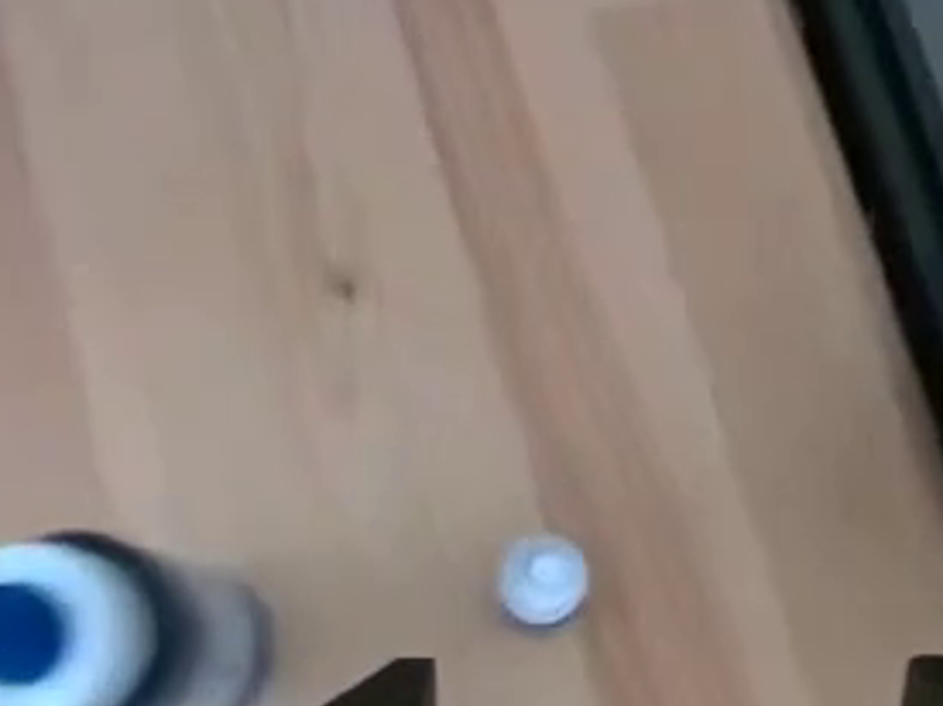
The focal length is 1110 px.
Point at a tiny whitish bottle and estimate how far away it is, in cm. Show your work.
Pixel: (536, 580)
Edge pixels: (541, 536), (541, 628)
Span in pixels = 628 - 536 = 92 px
Physical span ≈ 1.8 cm
Distance from the camera = focal length × physical span / span in pixels = 1110 × 1.8 / 92 = 21.7 cm
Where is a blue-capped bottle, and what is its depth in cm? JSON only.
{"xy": [73, 642], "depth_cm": 15.0}
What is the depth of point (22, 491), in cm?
25.0
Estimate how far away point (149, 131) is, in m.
0.265
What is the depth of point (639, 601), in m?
0.257
